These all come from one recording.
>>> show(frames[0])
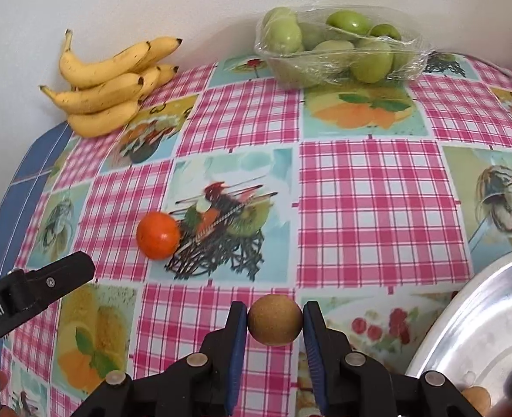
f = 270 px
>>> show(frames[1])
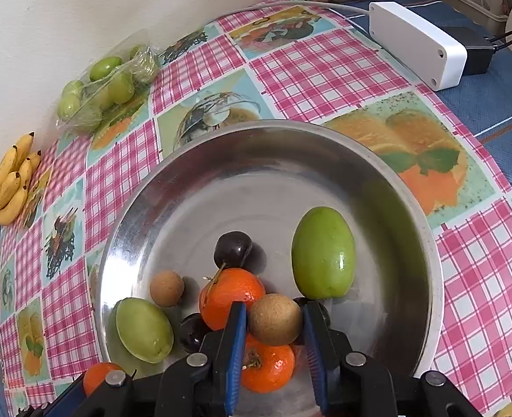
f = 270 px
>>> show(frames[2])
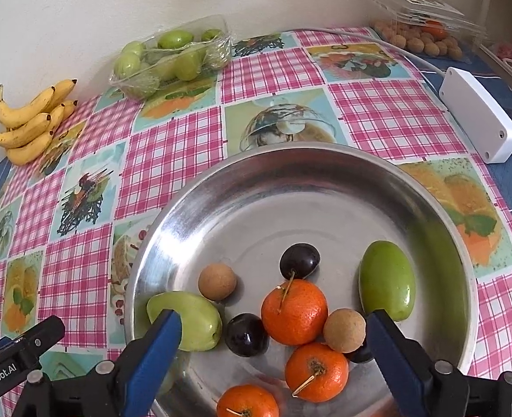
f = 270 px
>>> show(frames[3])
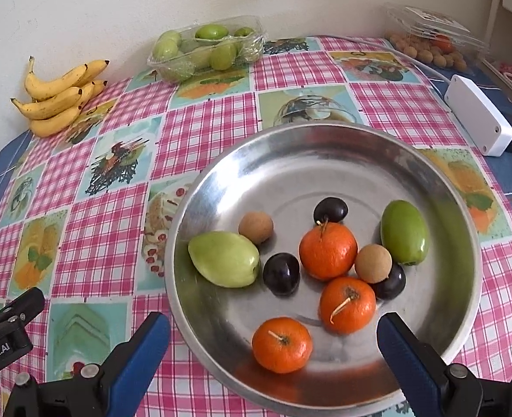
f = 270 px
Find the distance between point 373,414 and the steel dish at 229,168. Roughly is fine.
23 cm
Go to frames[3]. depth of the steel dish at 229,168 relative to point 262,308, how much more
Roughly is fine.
5 cm
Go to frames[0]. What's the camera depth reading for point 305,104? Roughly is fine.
25 cm
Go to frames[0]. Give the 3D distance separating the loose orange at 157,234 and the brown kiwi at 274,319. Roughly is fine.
11 cm
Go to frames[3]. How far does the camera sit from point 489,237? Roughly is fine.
18 cm
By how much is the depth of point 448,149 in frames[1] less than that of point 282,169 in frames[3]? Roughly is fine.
9 cm
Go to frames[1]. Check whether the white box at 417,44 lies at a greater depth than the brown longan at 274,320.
yep
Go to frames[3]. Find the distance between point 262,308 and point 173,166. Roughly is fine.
18 cm
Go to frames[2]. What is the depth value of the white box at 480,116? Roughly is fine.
19 cm
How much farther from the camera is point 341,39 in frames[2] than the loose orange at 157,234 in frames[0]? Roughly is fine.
17 cm
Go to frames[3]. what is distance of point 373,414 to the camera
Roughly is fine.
13 cm
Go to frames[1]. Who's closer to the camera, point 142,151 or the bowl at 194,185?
the bowl at 194,185
